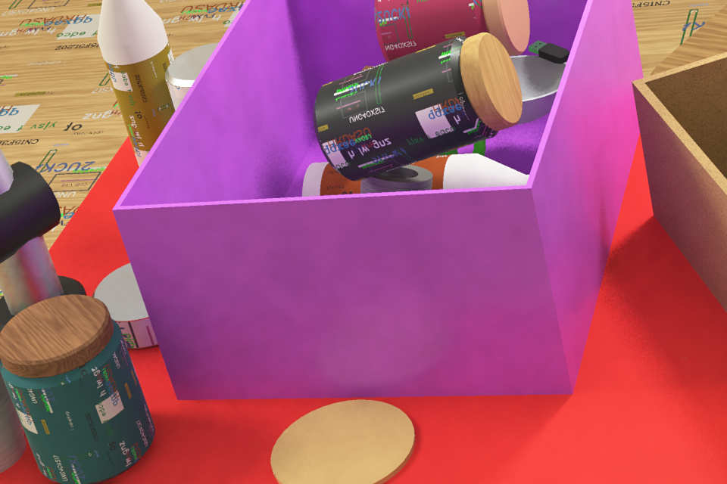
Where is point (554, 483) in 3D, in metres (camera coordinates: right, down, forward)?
(0.125, 0.158, 1.237)

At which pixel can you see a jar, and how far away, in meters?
(417,106), 1.343 meters

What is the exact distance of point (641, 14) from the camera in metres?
3.491

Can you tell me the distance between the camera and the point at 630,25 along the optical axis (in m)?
1.567

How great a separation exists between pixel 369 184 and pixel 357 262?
5.69 inches

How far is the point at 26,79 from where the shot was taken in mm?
3844

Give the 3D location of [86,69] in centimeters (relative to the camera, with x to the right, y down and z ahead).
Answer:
(-55.8, -34.7, 382.0)

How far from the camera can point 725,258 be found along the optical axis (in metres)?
1.308

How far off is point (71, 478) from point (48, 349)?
0.336 feet

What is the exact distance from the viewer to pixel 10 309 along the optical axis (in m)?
1.492

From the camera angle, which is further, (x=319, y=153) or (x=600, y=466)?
(x=319, y=153)

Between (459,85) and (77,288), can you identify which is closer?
(459,85)

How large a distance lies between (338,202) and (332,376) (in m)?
0.153

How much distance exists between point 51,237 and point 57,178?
0.687ft

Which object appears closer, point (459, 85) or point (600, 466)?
point (600, 466)

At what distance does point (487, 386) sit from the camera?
4.352ft

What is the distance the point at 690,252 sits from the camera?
1401 millimetres

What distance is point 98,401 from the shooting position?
51.50 inches
